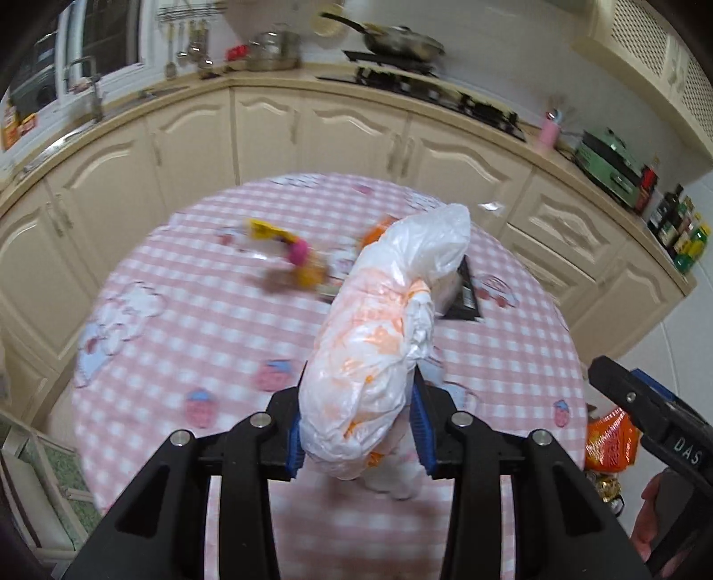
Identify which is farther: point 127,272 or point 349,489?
point 127,272

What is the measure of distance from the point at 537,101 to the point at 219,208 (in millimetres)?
1300

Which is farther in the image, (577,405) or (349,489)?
(577,405)

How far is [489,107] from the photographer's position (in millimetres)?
753

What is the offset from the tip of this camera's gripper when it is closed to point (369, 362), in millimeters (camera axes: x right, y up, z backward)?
(4, 14, 43)

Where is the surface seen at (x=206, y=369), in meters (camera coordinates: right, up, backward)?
(-0.122, -0.056, -0.191)

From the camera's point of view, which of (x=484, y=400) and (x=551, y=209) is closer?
(x=484, y=400)

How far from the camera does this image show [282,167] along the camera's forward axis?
103.3cm

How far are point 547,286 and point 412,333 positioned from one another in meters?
0.975

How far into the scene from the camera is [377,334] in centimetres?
9.5

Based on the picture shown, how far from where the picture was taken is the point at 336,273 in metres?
0.276

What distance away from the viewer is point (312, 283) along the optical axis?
0.251 metres

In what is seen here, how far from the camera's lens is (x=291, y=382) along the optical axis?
0.199 metres

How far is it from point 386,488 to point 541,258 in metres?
0.894

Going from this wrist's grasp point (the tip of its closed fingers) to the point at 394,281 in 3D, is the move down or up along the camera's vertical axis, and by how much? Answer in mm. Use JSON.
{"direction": "up", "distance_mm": 42}

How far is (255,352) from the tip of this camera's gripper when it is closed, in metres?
0.115

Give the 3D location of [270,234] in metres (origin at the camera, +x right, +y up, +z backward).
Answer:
(-0.072, 0.053, -0.212)

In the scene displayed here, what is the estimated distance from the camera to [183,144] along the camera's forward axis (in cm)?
80.1

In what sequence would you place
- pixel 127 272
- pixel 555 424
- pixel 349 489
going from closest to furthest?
pixel 349 489
pixel 555 424
pixel 127 272

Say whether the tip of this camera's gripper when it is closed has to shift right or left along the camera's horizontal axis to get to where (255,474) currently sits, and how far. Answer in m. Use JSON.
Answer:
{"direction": "left", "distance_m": 0.025}

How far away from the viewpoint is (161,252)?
0.259 m

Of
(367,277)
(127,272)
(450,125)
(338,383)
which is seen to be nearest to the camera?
(338,383)

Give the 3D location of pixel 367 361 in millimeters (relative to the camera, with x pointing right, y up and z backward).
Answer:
(3, -20, -88)

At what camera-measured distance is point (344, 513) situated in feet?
0.469

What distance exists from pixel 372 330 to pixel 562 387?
261mm

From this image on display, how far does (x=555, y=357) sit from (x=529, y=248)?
67.1cm

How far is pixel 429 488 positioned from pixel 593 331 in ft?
3.624
